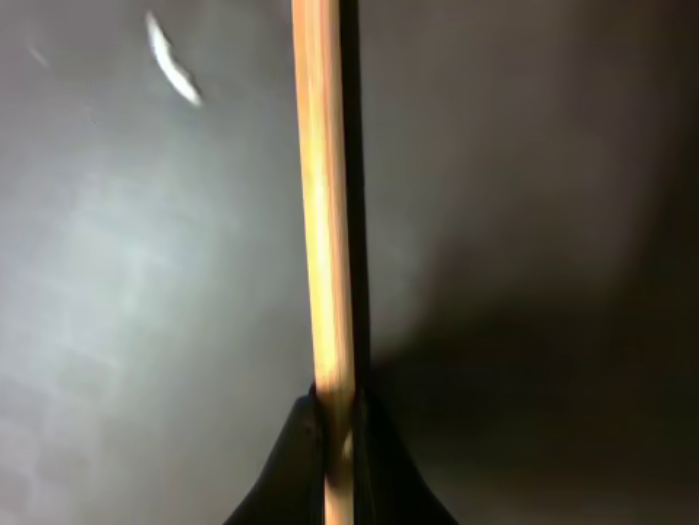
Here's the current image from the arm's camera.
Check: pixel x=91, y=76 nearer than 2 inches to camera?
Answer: no
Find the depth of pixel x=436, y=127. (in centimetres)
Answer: 8.4 centimetres
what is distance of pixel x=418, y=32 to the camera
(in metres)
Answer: 0.081 metres
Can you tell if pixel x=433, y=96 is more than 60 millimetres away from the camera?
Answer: yes
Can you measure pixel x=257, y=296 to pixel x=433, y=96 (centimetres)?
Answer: 5.0 centimetres
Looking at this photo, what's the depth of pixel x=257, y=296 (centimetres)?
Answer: 9.4 centimetres
